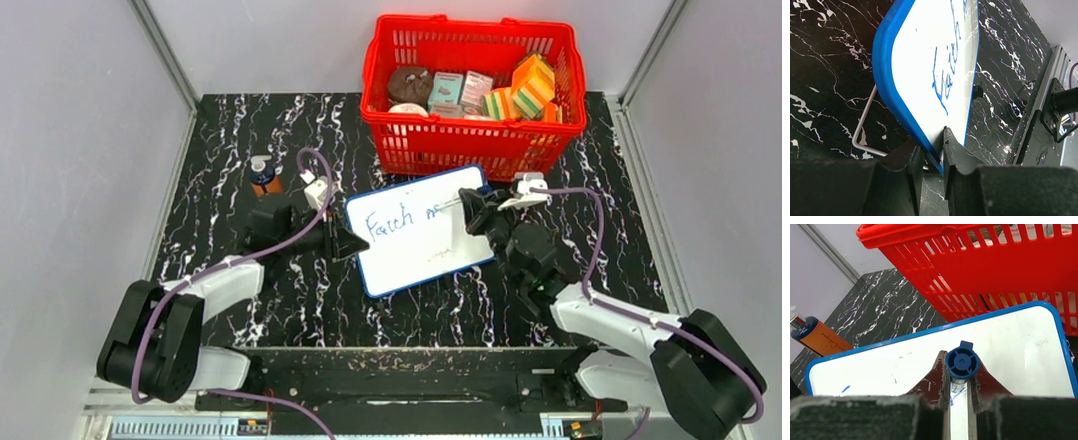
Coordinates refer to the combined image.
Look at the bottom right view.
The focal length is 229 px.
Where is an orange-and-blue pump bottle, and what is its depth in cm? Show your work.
Location: (816, 336)
Endpoints: (804, 346), (820, 321)
Span in the image = √((820 − 804)² + (346 − 321)²) = 30 px
True span ≈ 5.4 cm
Distance from the camera = focal length × true span ÷ span in the image = 229 × 5.4 ÷ 30 = 41.2 cm
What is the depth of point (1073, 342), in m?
0.34
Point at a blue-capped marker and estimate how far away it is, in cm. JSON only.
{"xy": [962, 362], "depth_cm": 10.1}
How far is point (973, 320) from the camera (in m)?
0.23
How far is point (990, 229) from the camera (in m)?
0.23
